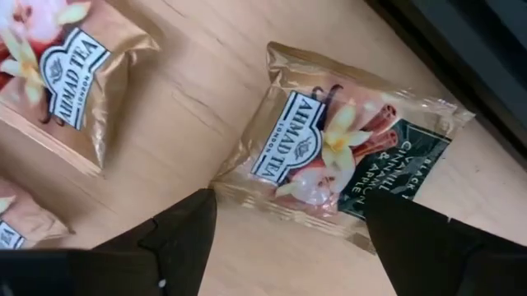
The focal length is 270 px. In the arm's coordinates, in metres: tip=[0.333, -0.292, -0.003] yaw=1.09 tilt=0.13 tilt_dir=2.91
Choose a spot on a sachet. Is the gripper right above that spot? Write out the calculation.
Sachet: at (338, 156)
Where the gripper would land: (290, 195)
Offset right in the picture ≈ 0.014 m
Offset up in the picture ≈ 0.021 m
Picture right, in the arm's axes = (cos(yaw), sin(yaw)) = (cos(1.09), sin(1.09)) = (0.462, 0.887)
Picture up, in the arm's axes = (-sin(yaw), cos(yaw)) = (-0.887, 0.462)
Move = offset right × picture right + offset up × picture up = 0.014 × (0.462, 0.887) + 0.021 × (-0.887, 0.462) = (-0.012, 0.022) m
Goal = tip + move = (0.333, -0.292) + (-0.012, 0.022) = (0.321, -0.270) m
Distance to move = √((-0.012)² + 0.022²) = 0.025 m
Lined up (within 0.02 m)? 0.025 ≥ 0.02, so no
